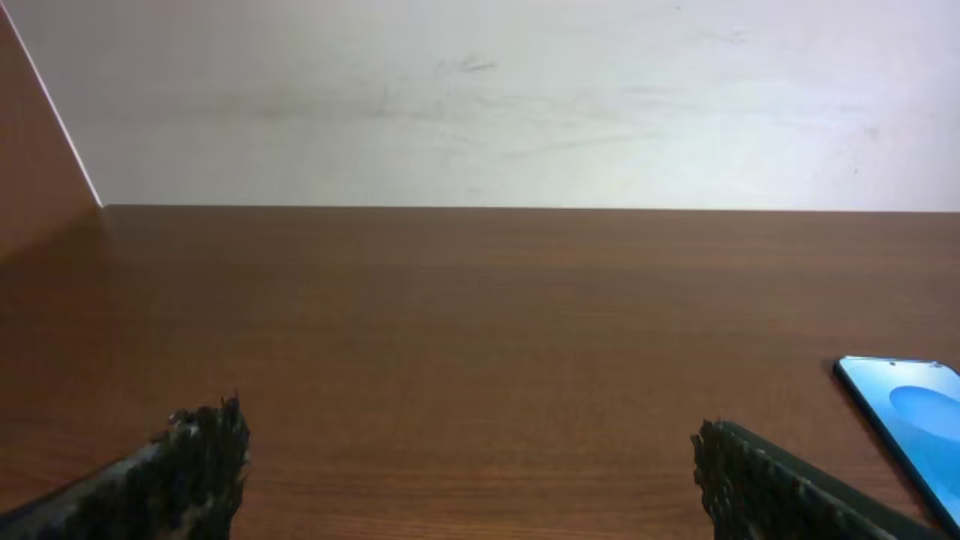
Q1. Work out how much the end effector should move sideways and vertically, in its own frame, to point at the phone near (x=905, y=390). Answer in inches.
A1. right: 11.3, then down: 5.6

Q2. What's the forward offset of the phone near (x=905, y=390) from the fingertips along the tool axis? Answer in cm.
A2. 18.6

